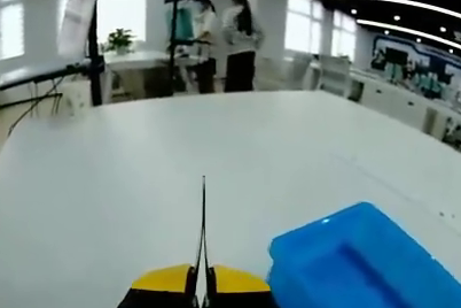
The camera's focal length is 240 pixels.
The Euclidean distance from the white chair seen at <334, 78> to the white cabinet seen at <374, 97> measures 571 mm.
